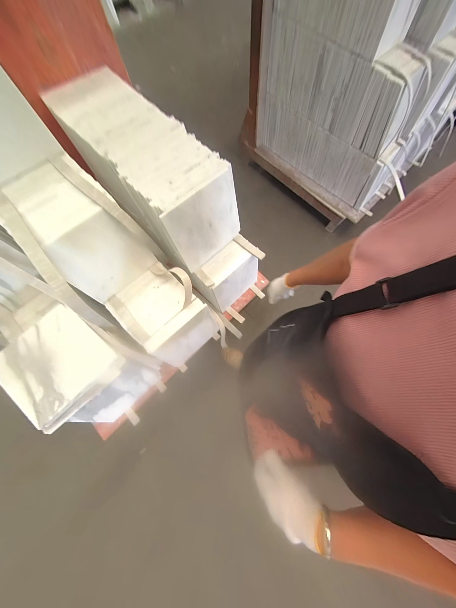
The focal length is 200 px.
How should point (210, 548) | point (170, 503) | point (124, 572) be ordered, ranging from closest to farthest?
point (124, 572), point (210, 548), point (170, 503)

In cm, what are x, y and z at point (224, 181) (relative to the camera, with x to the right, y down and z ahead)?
(-1.4, -43.4, 69.1)

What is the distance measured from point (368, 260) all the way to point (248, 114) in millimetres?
1662

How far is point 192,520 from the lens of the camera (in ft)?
4.94

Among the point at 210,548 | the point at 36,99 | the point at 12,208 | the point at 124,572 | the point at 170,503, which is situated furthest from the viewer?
the point at 170,503

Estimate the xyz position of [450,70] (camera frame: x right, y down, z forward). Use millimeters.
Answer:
(1316, -1383, 1157)

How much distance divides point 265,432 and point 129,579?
162.4 cm

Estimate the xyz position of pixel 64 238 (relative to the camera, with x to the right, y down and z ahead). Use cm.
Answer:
(-49.8, -19.8, 59.6)

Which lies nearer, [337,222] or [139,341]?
[139,341]

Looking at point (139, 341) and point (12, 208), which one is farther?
point (139, 341)

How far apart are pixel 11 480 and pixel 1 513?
15.8 cm

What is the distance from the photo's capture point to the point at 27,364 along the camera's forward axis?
66.9cm

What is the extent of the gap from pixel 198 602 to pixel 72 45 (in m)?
2.74

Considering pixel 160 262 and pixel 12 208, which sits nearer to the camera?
pixel 12 208

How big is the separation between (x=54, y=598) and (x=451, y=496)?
212.2cm

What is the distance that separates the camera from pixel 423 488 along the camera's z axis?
16.5cm

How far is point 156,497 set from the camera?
156.8 centimetres

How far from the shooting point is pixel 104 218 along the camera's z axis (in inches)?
24.74

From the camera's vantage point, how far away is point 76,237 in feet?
2.01

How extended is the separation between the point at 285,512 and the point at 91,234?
84.8 centimetres

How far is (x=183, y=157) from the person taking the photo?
0.67m

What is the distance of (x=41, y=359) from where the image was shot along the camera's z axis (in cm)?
67.8

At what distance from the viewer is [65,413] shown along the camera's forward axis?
670mm
